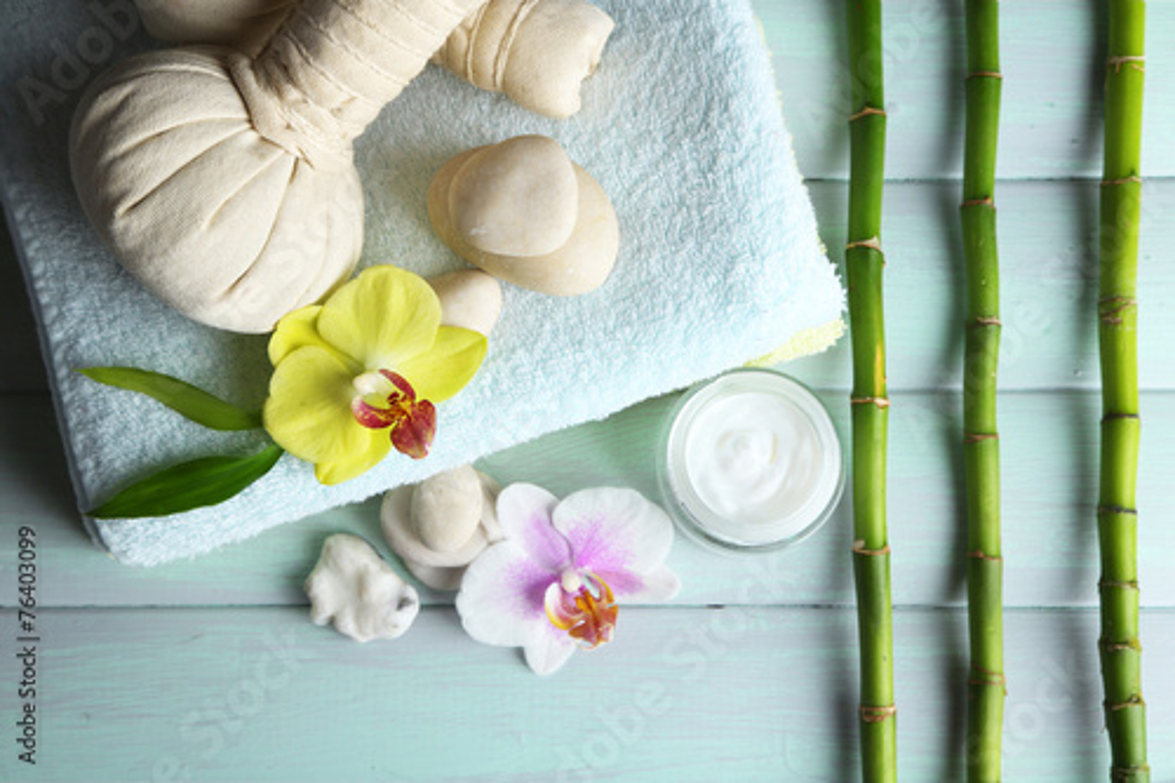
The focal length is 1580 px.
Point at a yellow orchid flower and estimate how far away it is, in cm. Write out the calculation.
Position in the image: (365, 372)
Opposite edges: (283, 447), (440, 309)
Span in pixels = √((440 − 283)² + (447 − 309)²) = 209 px
Real span ≈ 6.7 cm
Distance from the camera = focal length × real span ÷ span in pixels = 1580 × 6.7 ÷ 209 = 50.7 cm
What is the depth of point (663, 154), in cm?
53.1
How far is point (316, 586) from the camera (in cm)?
57.7
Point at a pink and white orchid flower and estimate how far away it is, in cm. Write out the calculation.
Position in the image: (565, 570)
Opposite edges: (464, 624), (668, 518)
Span in pixels = √((668 − 464)² + (624 − 518)²) = 230 px
Real span ≈ 8.4 cm
Distance from the camera = focal length × real span ÷ span in pixels = 1580 × 8.4 ÷ 230 = 57.7 cm
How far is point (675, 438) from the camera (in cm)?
56.8
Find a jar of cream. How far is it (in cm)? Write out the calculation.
Position in the image: (750, 462)
Opposite edges: (659, 459), (842, 464)
Span in pixels = √((842 − 659)² + (464 − 459)²) = 183 px
Real span ≈ 6.6 cm
Distance from the camera = focal length × real span ÷ span in pixels = 1580 × 6.6 ÷ 183 = 57.0 cm
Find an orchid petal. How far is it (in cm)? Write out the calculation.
Position in the image: (316, 410)
Opposite edges: (285, 358), (348, 459)
Span in pixels = √((348 − 285)² + (459 − 358)²) = 119 px
Real span ≈ 3.8 cm
Distance from the camera = focal length × real span ÷ span in pixels = 1580 × 3.8 ÷ 119 = 50.5 cm
